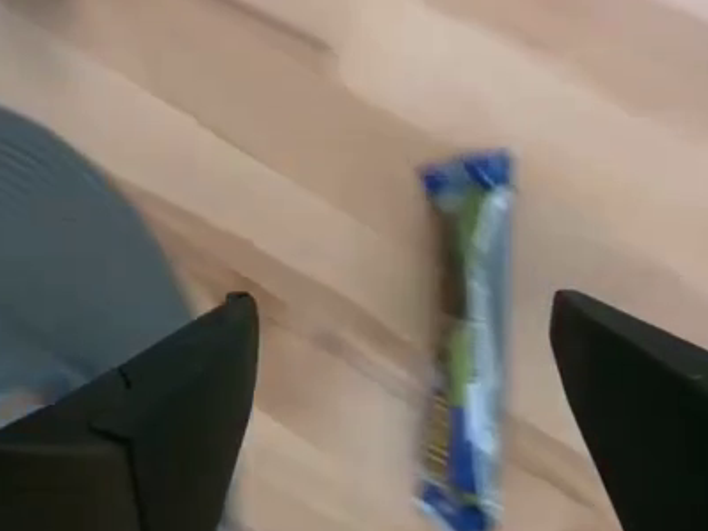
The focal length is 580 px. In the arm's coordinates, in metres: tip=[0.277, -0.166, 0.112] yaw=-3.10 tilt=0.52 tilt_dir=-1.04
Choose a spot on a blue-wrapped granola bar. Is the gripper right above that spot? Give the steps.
Blue-wrapped granola bar: pixel (462, 343)
Spot straight below the gripper: (463, 302)
Error right in the picture ≈ -0.001 m
Error up in the picture ≈ -0.014 m
Picture right, in the arm's axes = (cos(yaw), sin(yaw)) = (cos(-3.10), sin(-3.10)) = (-0.999, -0.042)
Picture up, in the arm's axes = (-sin(yaw), cos(yaw)) = (0.042, -0.999)
Move = error right · picture right + error up · picture up = -0.001 · (-0.999, -0.042) + (-0.014) · (0.042, -0.999) = (0.000, 0.014) m
New position = tip + move = (0.277, -0.166) + (0.000, 0.014) = (0.277, -0.152) m
Distance to move = √(0.000² + 0.014²) = 0.014 m
Lined up (within 0.02 m)? 0.014 < 0.02, so yes
